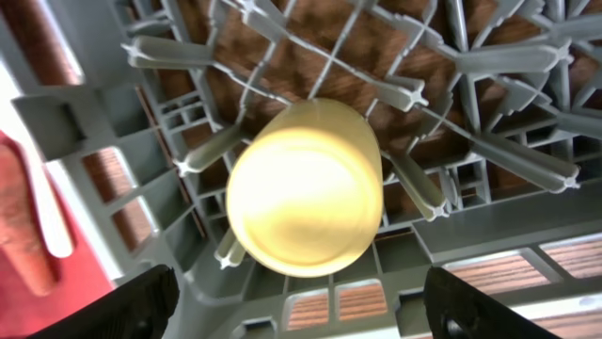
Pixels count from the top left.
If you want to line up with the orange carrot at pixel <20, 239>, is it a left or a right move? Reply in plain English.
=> The lateral correction needed for the orange carrot at pixel <20, 239> is to the left.
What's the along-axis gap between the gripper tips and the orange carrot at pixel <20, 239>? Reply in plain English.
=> Looking down the gripper's axis, the fingertips are behind the orange carrot at pixel <20, 239> by 13.3 cm.
